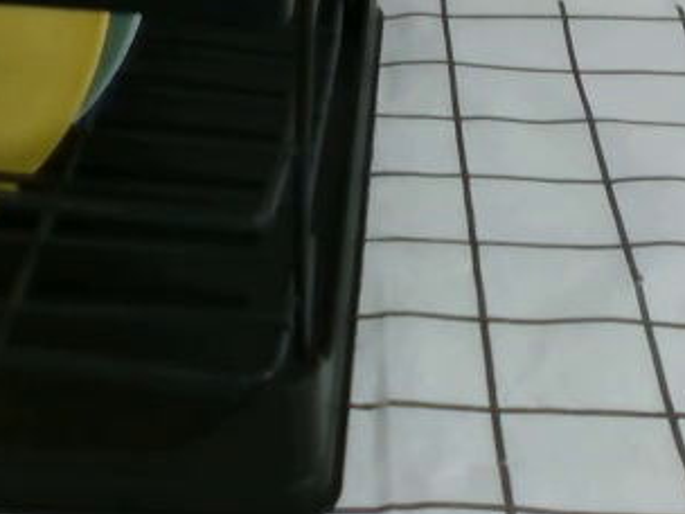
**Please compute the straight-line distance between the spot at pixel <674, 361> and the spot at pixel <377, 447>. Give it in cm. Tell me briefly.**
Going straight from the spot at pixel <674, 361> to the spot at pixel <377, 447> covers 10.3 cm.

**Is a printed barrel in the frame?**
no

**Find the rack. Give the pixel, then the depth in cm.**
<116, 424>, 35.1 cm

